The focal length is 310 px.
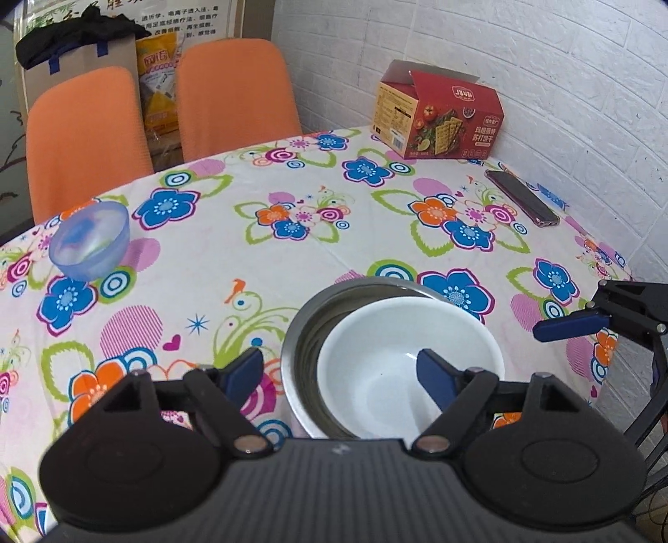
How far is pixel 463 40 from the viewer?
502 mm

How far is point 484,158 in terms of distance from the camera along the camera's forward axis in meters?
0.574

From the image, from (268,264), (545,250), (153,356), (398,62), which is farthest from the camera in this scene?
(398,62)

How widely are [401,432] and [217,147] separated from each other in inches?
33.82

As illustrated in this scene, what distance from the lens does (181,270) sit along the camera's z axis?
0.272 meters

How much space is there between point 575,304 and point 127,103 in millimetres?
979

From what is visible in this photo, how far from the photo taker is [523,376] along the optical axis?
0.806 feet

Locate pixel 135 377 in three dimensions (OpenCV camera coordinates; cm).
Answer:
(-6.8, 3.2, 8.1)

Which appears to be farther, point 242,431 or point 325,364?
point 325,364

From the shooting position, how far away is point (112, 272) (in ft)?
0.831

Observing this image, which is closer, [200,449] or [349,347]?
[200,449]

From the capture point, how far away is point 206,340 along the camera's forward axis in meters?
0.229

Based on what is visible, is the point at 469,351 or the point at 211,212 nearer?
the point at 469,351

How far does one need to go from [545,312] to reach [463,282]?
11.2 centimetres

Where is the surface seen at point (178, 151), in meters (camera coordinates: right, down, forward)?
(-0.579, -0.438, 0.907)

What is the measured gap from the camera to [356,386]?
20.1 centimetres

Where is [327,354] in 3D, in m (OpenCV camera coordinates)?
(-0.011, 0.047, 0.185)

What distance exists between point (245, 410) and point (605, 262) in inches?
23.19

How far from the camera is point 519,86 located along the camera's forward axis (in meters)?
0.467

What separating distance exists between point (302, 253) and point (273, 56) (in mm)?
813

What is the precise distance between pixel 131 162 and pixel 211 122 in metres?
0.252

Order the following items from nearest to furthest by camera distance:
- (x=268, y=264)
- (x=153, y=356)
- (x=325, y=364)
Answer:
(x=325, y=364) → (x=153, y=356) → (x=268, y=264)

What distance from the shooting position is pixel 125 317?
226mm
